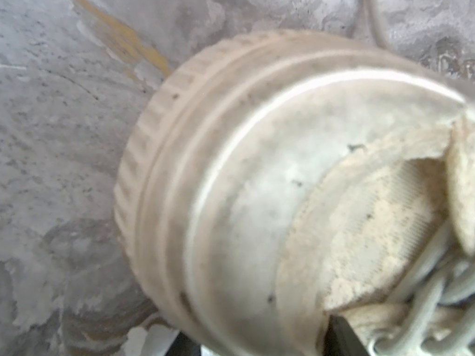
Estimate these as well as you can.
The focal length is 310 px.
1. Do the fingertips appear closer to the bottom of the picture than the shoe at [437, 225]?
Yes.
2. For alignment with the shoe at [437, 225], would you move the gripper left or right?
Right, that's it.
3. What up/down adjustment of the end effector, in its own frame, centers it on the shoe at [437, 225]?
Go 1.0 inches up.
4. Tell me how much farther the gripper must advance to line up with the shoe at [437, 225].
Something like 0.7 inches.
